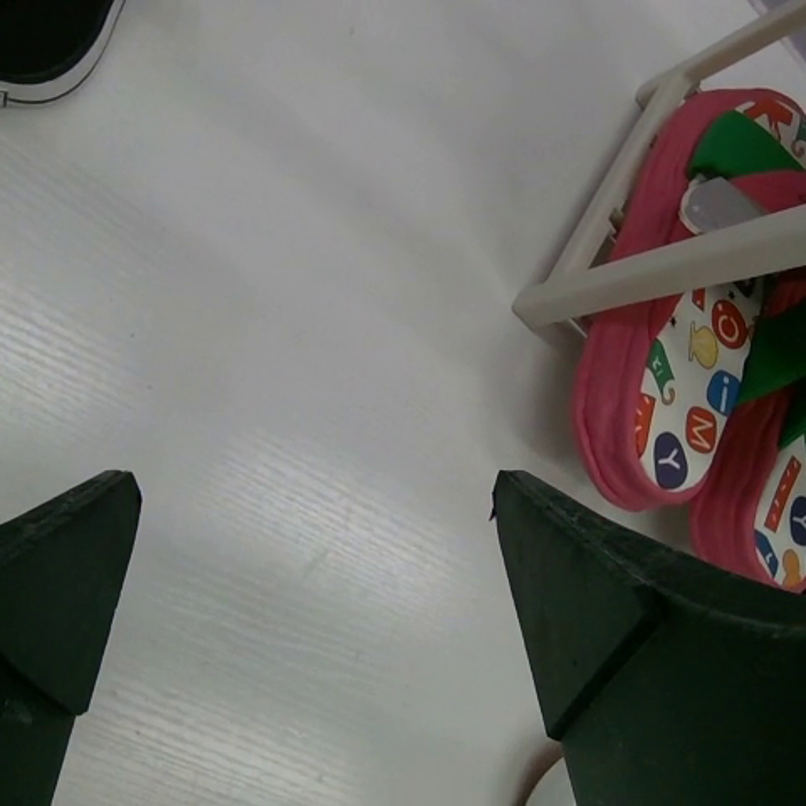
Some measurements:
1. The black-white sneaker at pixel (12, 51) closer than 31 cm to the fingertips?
Yes
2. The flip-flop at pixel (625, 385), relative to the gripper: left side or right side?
right
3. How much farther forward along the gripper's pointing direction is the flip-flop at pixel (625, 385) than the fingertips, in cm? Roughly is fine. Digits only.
12
